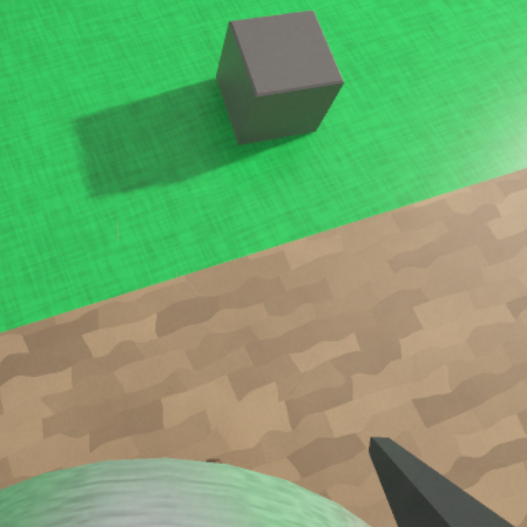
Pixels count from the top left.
**Relative to the gripper, how far over to the left or right is the cube seen at (x=277, y=76)? No need to be exact.**
5 cm to the right

**how do i move the hand so it points straight at the surface at (x=438, y=235), left/right and up/down
No need to be exact.**
13 cm to the right, then 1 cm up

**For alignment with the surface at (x=452, y=403), is a rightward move of the end effector required? Yes or no?**
yes

**up or down, gripper frame, gripper line to the cube seen at (x=277, y=76), how far
No need to be exact.**
8 cm up

**remaining end effector advance to the surface at (x=452, y=403)? No need to be exact.**
11 cm

